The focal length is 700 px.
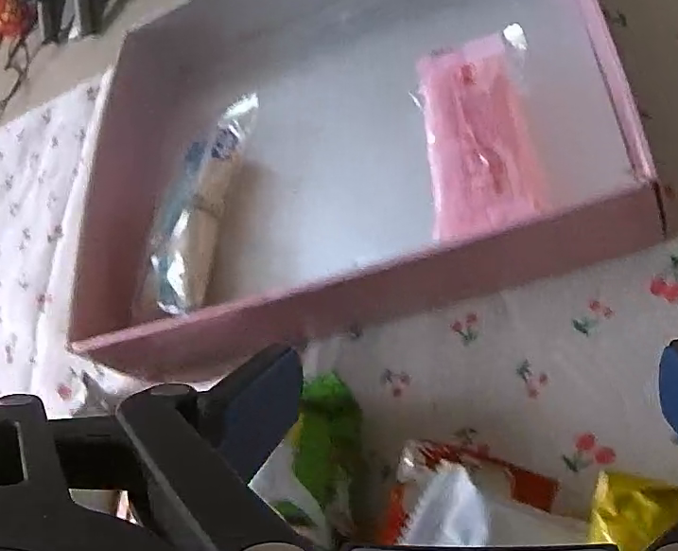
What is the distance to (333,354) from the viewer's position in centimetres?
28.3

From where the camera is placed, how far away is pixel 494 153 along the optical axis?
24.8 centimetres

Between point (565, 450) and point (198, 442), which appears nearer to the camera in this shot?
point (198, 442)

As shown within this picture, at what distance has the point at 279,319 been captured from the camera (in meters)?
0.270

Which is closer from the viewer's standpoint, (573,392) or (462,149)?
(573,392)

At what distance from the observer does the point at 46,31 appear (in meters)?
1.284

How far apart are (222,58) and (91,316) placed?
17.2 centimetres

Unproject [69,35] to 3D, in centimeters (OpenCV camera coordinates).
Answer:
(-54.3, -44.0, 125.4)

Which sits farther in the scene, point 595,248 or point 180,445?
point 595,248

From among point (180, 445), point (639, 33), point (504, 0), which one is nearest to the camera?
point (180, 445)

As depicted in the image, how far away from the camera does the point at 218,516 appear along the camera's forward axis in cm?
7.1

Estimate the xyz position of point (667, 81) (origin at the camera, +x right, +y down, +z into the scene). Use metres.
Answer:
(0.130, -0.076, 0.253)

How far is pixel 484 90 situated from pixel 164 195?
18.5 cm

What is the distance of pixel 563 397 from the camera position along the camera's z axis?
230mm

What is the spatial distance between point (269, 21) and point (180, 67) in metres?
0.063

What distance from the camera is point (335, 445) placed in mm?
237

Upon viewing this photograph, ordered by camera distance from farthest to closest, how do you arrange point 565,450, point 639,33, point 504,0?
point 504,0, point 639,33, point 565,450

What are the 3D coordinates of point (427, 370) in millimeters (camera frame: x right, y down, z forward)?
(32, 36, 261)

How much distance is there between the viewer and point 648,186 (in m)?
0.199

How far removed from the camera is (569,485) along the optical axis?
0.218 meters

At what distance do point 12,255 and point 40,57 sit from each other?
3.443 feet

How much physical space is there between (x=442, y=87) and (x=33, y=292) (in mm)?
287

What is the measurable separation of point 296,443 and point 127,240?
0.161 metres
